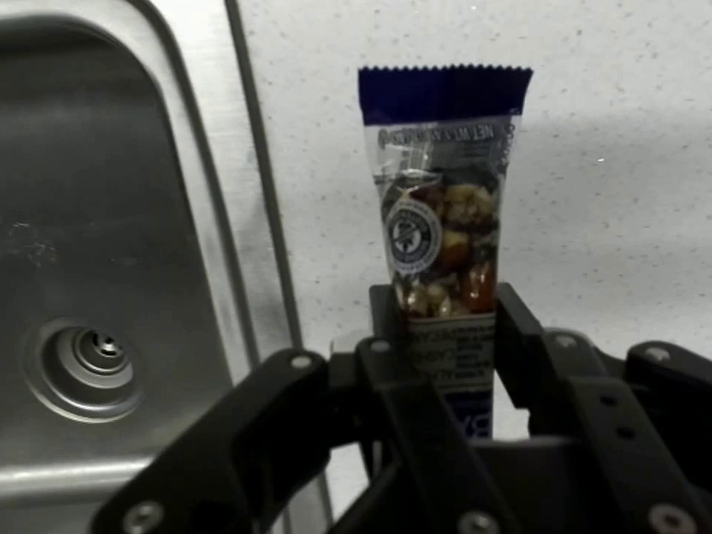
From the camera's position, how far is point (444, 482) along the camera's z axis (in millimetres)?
78

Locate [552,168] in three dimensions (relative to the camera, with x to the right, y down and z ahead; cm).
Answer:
(10.8, -5.4, 30.1)

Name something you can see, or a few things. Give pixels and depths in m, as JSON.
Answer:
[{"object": "candy bar", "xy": [446, 214], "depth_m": 0.141}]

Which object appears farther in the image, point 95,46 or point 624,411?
point 95,46

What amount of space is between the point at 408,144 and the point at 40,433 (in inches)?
21.71

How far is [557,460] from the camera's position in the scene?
0.09m

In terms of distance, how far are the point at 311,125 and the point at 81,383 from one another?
0.40 metres

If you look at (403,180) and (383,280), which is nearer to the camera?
(403,180)

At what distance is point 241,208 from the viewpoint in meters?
0.30

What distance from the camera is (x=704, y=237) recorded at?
319mm

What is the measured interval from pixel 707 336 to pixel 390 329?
0.30 metres

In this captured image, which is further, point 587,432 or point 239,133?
point 239,133

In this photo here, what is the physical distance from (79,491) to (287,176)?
0.43 m

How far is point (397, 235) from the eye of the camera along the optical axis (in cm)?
14.4

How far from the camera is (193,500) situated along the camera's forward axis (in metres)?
0.08

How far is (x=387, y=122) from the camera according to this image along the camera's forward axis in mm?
137

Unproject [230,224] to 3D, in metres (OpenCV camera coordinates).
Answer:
(-0.072, -0.024, 0.307)

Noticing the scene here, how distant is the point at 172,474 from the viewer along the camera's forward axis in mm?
88
